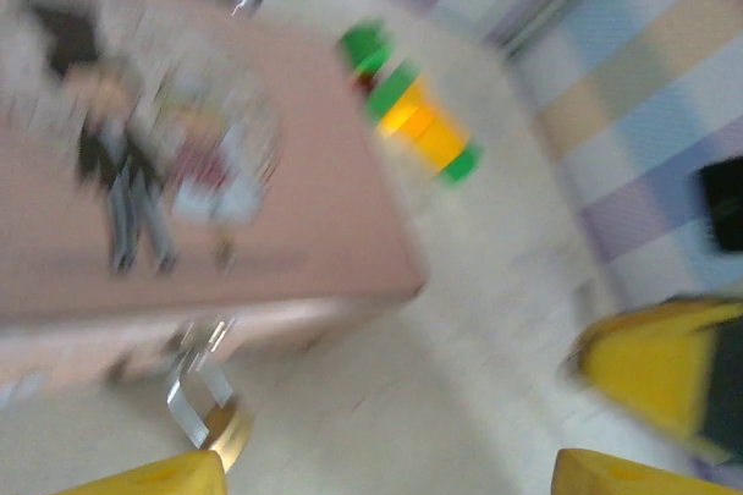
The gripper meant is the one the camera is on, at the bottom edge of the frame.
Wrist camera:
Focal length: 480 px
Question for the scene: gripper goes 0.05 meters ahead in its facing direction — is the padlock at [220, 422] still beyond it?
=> yes
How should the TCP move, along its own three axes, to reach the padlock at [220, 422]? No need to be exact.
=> 0.08 meters to the left, 0.08 meters down, 0.11 meters forward
